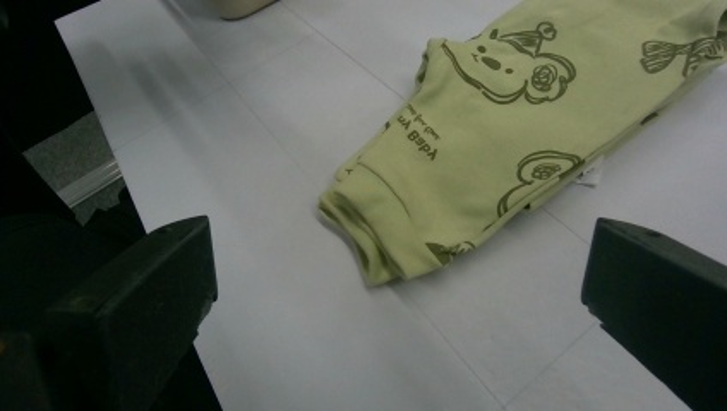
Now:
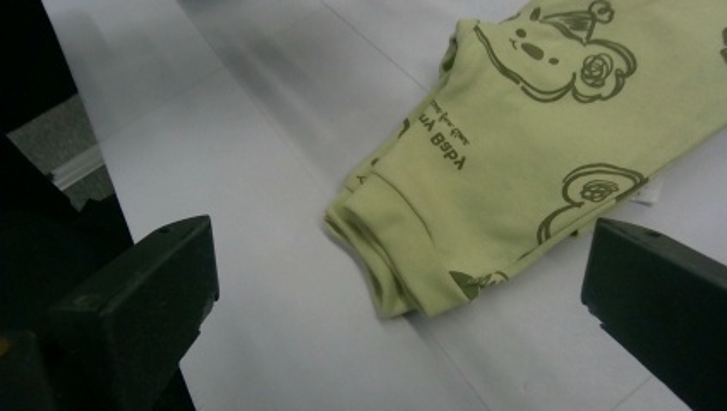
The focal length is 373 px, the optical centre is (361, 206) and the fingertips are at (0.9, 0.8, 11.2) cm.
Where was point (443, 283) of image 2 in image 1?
[420, 251]
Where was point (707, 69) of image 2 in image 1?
[630, 74]
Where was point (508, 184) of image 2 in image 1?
[473, 169]
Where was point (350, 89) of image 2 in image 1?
[339, 100]
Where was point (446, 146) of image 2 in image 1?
[421, 141]
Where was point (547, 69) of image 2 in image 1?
[504, 77]
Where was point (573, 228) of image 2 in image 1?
[525, 202]
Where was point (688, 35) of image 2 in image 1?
[615, 48]
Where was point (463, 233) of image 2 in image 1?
[437, 211]
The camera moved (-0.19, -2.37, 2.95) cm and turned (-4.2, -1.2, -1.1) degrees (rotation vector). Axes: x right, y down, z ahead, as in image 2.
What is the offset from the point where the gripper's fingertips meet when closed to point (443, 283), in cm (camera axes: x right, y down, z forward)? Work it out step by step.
Match in image 1: (420, 251)
Lens distortion: small
With the camera's turn undone = (420, 251) rotated by (4.2, 1.2, 1.1) degrees = (427, 225)
Shift in y = 225 - 283 = -58 px
Pixels from centre = 225 - 206 = 19 px
Depth = (focal length * move down - pixels from centre * move ahead) / shift = (373 * (-2.37) - 19 * 2.95) / (-58) = (-884.01 - 56.05) / (-58) = -940.06 / (-58) = 16.2 cm
Right of the camera = (x - centre x) * depth / focal length = (443 - 361) * 16.2 / 373 = 3.6 cm
Down from the camera = (y - centre y) * depth / focal length = (283 - 206) * 16.2 / 373 = 3.3 cm
Offset = (right, down, depth) - fingertips = (3.6, 3.3, 16.2) - (0.9, 0.8, 11.2) = (2.7, 2.5, 5.0) cm
Between the fingers? no
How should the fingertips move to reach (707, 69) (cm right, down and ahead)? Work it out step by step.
Match in image 1: (630, 74)
Lens distortion: small
With the camera's turn undone = (630, 74) rotated by (4.2, 1.2, 1.1) degrees = (653, 46)
Shift in x = 653 - 707 = -54 px
Pixels from centre = 653 - 361 = 292 px
Depth = (focal length * move right - pixels from centre * move ahead) / shift = (373 * (-0.19) - 292 * 2.95) / (-54) = (-70.87 - 861.4) / (-54) = -932.27 / (-54) = 17.3 cm
Right of the camera = (x - centre x) * depth / focal length = (707 - 361) * 17.3 / 373 = 16.0 cm
Down from the camera = (y - centre y) * depth / focal length = (69 - 206) * 17.3 / 373 = -6.4 cm
Offset = (right, down, depth) - fingertips = (16.0, -6.4, 17.3) - (0.9, 0.8, 11.2) = (15.1, -7.2, 6.1) cm
Between the fingers? no
